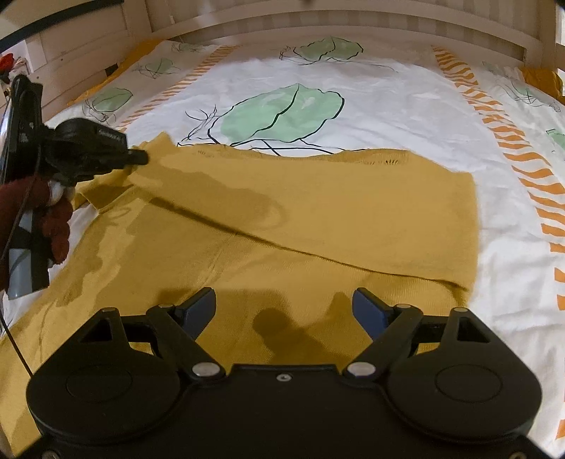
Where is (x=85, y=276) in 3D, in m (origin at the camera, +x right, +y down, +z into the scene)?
(-0.214, 0.048, 0.222)

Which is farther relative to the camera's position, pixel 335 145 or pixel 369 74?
pixel 369 74

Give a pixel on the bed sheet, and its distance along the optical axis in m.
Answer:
(388, 99), 0.414 m

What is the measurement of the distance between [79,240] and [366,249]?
13.24 inches

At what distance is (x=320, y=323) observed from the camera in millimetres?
163

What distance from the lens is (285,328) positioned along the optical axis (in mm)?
164

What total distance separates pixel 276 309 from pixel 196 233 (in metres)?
0.117

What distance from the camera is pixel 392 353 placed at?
0.202 ft

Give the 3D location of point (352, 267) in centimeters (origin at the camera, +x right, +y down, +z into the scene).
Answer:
(4.9, 2.6, 18.8)

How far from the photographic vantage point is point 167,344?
0.213 ft

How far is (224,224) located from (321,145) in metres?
0.166

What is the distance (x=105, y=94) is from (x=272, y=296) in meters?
0.930

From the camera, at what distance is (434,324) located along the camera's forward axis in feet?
0.260

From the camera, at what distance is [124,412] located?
0.121ft

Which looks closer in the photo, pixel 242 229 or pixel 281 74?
pixel 242 229

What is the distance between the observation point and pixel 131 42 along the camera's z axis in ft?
2.943

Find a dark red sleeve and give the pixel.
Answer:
(13, 215)

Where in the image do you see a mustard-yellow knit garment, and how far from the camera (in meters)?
(318, 212), 0.234 meters

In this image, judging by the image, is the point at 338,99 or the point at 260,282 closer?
the point at 260,282

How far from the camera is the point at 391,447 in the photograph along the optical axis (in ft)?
0.108
